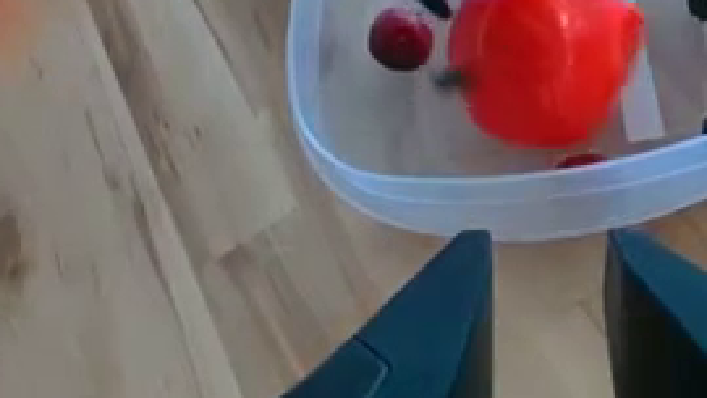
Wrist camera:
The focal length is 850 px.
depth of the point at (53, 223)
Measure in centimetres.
35.3 centimetres.
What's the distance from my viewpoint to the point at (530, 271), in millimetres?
272 millimetres.
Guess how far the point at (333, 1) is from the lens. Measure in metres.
0.351 metres.
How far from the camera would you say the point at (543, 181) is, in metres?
0.257 metres.
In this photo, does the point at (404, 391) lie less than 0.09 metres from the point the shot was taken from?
Yes.
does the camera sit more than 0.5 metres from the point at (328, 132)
No.
